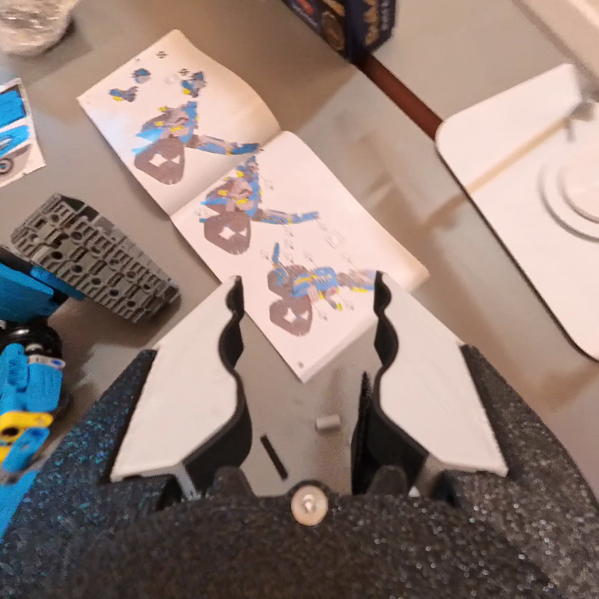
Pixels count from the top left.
Would you say the open instruction booklet at pixel (224,178) lies more than 10 centimetres from where the camera is? (yes/no)
Answer: Yes.
What's the length of the vector from the open instruction booklet at pixel (224,178) to the spot at (559,170)? A rough figure will do.
Answer: The segment joining the open instruction booklet at pixel (224,178) and the spot at (559,170) has a length of 27 centimetres.
How far is the spot at (559,170) from me, looking through this camera? A rough figure will do.
Answer: The spot at (559,170) has a depth from the camera of 23 centimetres.
Between the spot at (209,441) and the spot at (100,296), what's closest to the camera?
Answer: Between the spot at (209,441) and the spot at (100,296), the one more in the foreground is the spot at (209,441).
Need the farther of the spot at (420,210) and the spot at (485,441) from the camera.
Answer: Between the spot at (420,210) and the spot at (485,441), the more distant from the lens is the spot at (420,210).
Please tell me the depth of the spot at (519,240) as seen from the camera. A rough figure will do.
Answer: Measured from the camera, the spot at (519,240) is 23 centimetres away.
